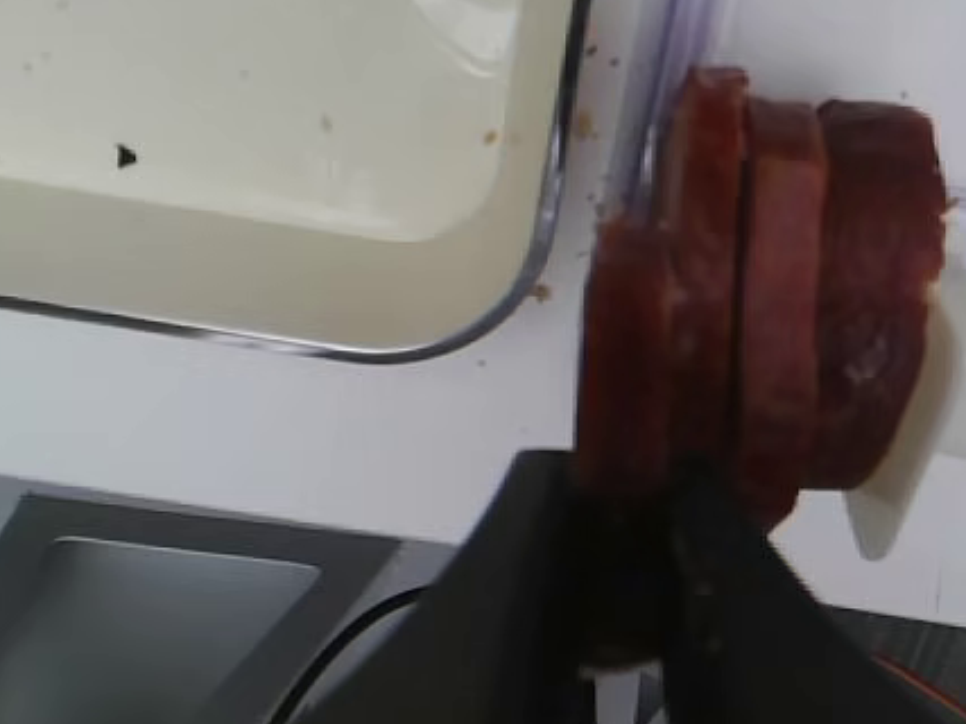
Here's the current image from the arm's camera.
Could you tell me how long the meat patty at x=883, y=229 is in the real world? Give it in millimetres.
Approx. 51 mm
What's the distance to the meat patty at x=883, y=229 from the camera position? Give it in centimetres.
Approx. 14.1 cm
